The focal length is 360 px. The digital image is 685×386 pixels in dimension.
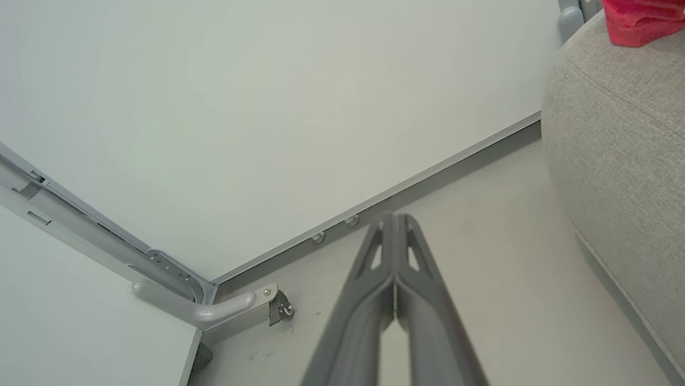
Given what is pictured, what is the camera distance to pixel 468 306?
0.564m

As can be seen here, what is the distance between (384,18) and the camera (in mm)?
562

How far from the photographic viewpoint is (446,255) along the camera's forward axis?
2.164ft

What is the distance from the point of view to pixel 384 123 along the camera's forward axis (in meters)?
0.673

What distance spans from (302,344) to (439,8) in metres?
0.662

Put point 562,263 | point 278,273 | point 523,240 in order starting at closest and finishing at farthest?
point 562,263 → point 523,240 → point 278,273

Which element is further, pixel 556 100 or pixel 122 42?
pixel 122 42

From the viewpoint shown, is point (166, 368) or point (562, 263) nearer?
point (562, 263)

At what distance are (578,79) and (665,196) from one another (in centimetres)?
14.0

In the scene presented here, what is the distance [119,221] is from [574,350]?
2.873ft

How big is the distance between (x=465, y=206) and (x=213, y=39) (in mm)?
541

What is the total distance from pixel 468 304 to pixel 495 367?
0.359 ft

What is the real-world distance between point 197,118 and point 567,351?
2.258 feet

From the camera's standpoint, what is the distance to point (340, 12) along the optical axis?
55.9 cm

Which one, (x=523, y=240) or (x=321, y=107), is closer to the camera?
(x=523, y=240)

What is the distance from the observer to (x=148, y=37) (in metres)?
0.582

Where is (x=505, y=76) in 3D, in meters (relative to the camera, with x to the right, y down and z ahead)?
(0.290, -0.208, 0.611)

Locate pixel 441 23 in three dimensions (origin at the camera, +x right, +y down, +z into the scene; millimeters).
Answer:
(160, -274, 563)

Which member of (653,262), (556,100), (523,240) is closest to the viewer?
(653,262)

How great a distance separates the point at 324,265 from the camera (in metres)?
0.849

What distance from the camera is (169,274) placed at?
0.887 m

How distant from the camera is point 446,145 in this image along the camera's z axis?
2.297 ft

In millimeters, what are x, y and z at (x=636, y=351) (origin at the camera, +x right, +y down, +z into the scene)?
(354, 192, 389)
